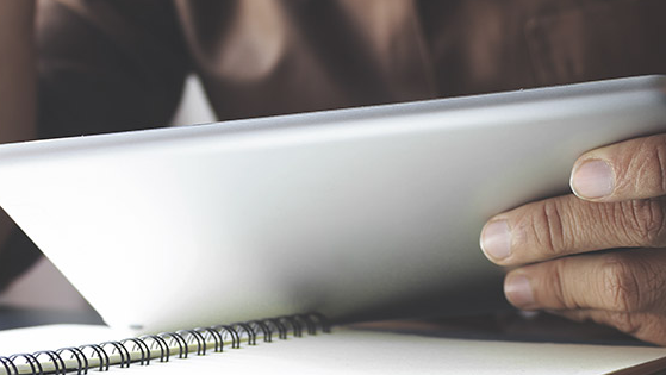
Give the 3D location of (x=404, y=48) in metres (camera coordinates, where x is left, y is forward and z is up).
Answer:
(-0.07, 1.02, 0.14)

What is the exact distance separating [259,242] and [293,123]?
0.33 ft

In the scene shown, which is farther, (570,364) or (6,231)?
(6,231)

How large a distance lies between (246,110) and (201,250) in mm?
652

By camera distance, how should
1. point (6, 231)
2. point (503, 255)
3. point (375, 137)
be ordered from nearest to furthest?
1. point (375, 137)
2. point (503, 255)
3. point (6, 231)

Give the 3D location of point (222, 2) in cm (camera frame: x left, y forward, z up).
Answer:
(12, 112, 21)

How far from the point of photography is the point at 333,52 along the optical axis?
3.47 ft

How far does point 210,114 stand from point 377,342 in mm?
1280

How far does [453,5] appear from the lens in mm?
967

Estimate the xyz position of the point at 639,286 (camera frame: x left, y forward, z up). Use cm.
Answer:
(-14, 46, -5)

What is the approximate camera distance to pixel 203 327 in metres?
0.49

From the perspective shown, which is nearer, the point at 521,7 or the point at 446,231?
the point at 446,231

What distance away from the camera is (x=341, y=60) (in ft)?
3.47

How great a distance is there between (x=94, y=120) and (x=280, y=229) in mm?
695

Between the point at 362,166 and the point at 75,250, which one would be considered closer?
the point at 362,166

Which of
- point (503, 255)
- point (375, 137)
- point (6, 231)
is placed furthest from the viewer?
point (6, 231)

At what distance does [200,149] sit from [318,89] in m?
0.67

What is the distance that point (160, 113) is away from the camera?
1213 mm

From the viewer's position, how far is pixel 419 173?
1.32ft

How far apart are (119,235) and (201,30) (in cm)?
67

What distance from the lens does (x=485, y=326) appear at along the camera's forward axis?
0.80 meters

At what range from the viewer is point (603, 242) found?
0.45 m

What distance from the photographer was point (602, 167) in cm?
39
